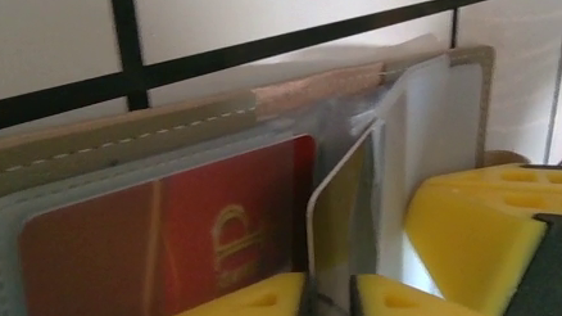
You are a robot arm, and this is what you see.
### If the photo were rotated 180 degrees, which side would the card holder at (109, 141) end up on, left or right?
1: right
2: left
1

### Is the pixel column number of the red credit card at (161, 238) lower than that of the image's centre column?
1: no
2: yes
2

